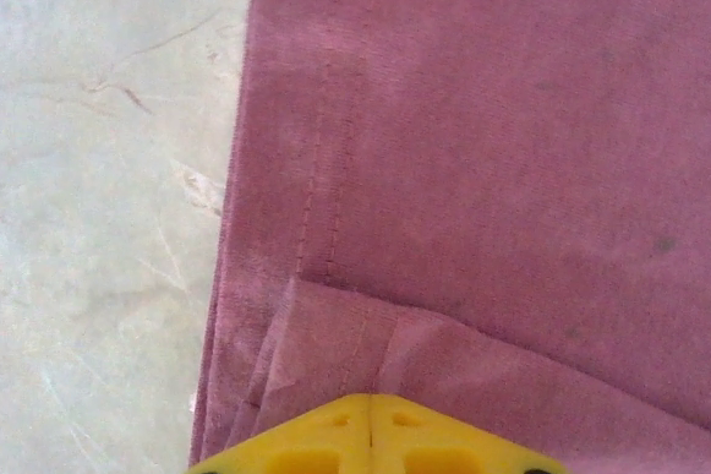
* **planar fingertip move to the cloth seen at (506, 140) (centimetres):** right: 3, then up: 5
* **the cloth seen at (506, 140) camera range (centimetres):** 9
